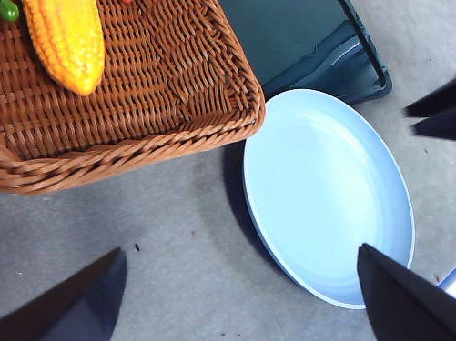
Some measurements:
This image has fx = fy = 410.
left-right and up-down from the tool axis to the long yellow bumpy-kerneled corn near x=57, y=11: left: 114 mm, then up: 66 mm
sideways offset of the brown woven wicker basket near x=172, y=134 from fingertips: left: 44 mm
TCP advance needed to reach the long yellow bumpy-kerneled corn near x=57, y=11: 164 mm
